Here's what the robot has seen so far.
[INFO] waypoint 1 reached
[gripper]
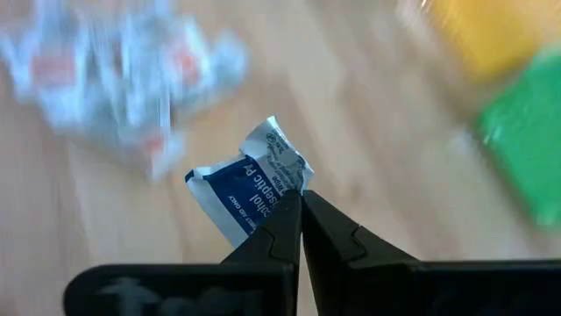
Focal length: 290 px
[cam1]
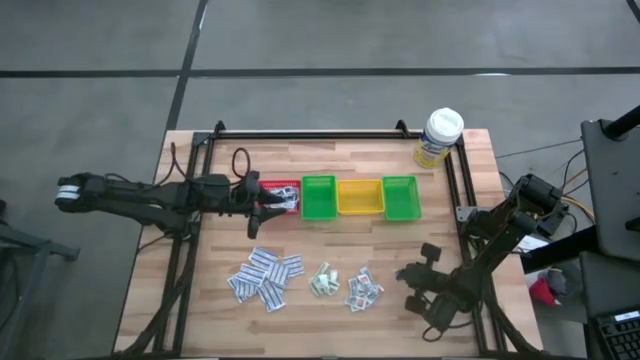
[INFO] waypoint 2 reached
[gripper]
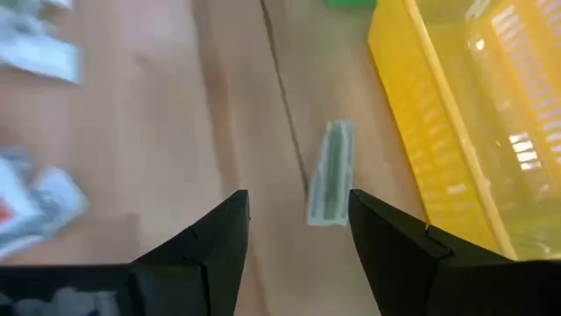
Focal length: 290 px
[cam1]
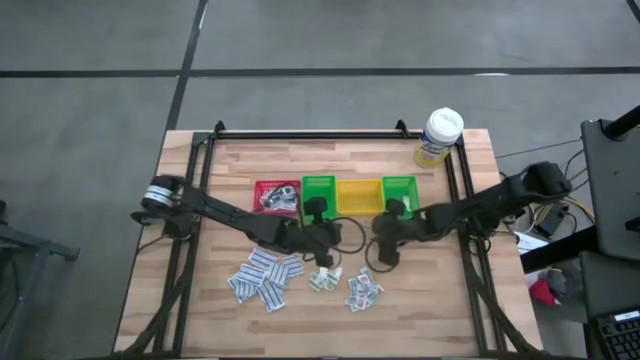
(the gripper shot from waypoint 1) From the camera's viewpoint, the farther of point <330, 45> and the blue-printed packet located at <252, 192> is point <330, 45>.
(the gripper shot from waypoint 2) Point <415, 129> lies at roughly 15 centimeters from the camera.
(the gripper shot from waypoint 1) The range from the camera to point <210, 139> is 17 centimeters.
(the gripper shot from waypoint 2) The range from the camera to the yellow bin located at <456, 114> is 11 centimeters.
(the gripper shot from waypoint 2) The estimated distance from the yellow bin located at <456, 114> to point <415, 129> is 3 centimeters.
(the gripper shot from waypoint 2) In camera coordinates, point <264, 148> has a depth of 16 centimeters.
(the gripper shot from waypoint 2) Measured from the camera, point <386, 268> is 8 centimeters away.
